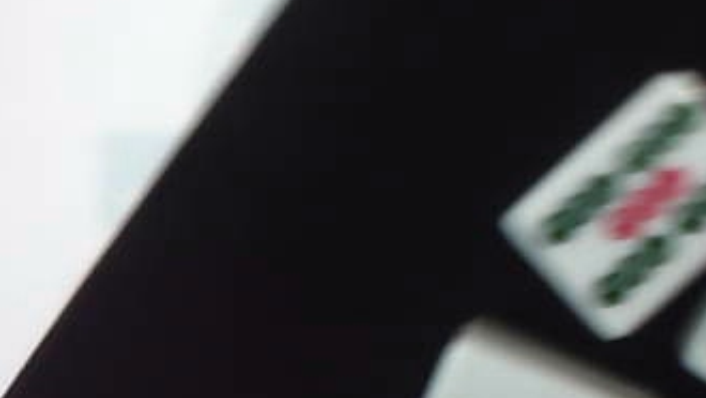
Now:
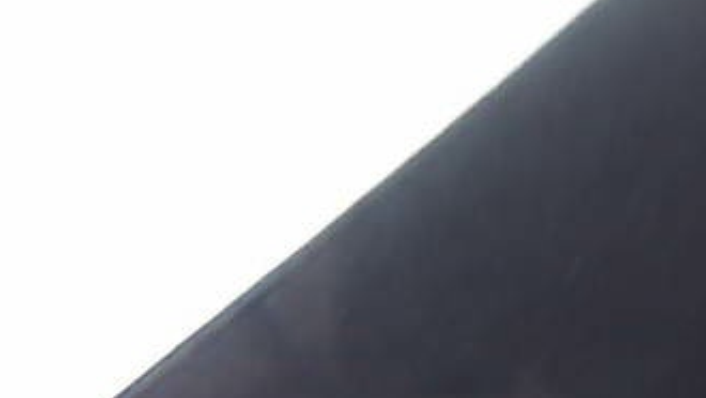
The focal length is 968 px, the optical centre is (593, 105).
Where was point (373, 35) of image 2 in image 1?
[133, 93]
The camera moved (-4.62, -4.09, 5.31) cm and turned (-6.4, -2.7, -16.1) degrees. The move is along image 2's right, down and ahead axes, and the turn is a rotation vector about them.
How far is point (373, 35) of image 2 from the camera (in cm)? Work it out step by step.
Match in image 1: (133, 93)
Lens distortion: small
Without the rotation = (133, 93) rotated by (6.4, 2.7, 16.1) degrees = (217, -134)
Disparity in y = -134 - 35 = -169 px
Pixels from centre = -134 - 105 = -239 px
Depth = (focal length * move down - pixels from centre * move ahead) / disparity = (968 * (-4.09) - (-239) * 5.31) / (-169) = (-3959.12 - (-1269.09)) / (-169) = -2690.03 / (-169) = 15.9 cm
